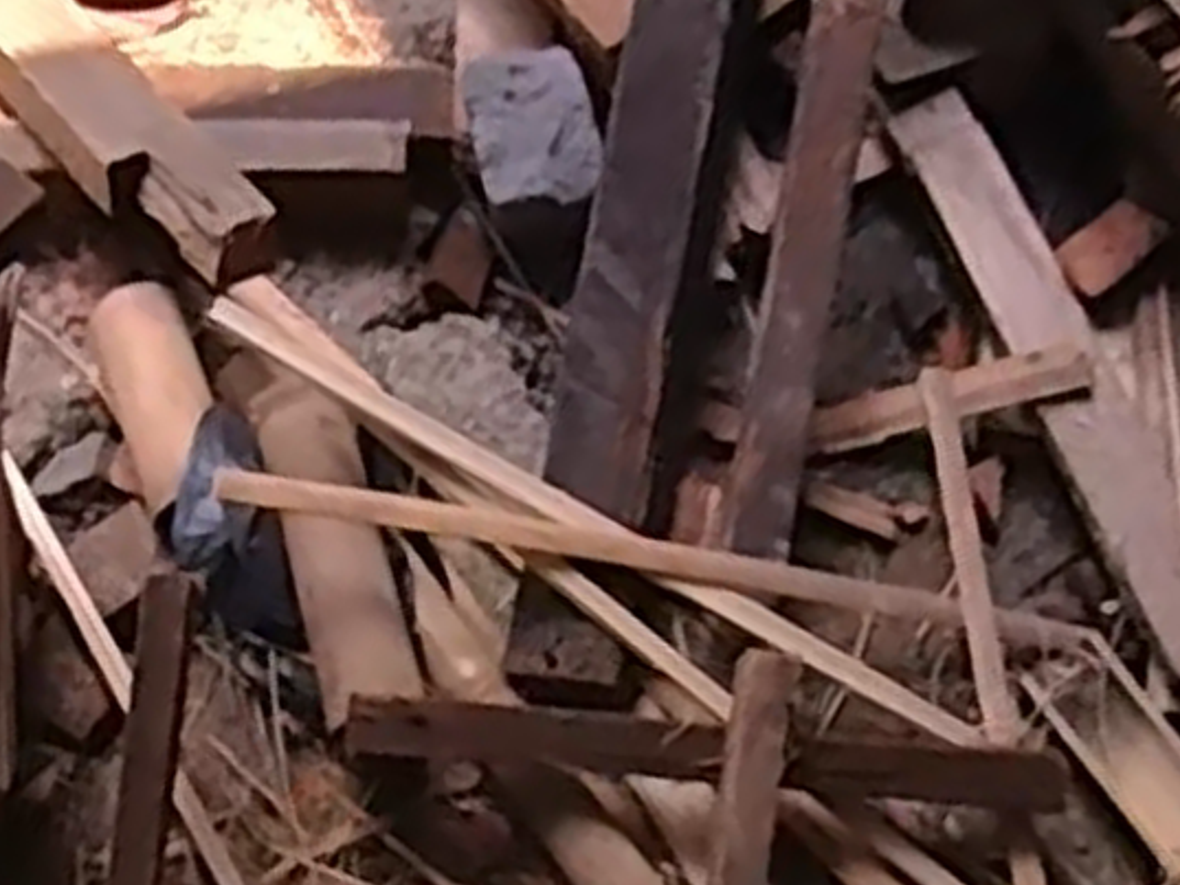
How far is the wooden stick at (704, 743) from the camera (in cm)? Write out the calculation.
Endpoints: (345, 719), (1063, 785)
Real size ~ 35.0 cm
Apparent size = sqrt((1063 - 345)**2 + (785 - 719)**2) = 721 px
Focal length ~ 1680 px
Depth = focal length * real size / apparent size = 1680 * 35.0 / 721 = 81.6 cm
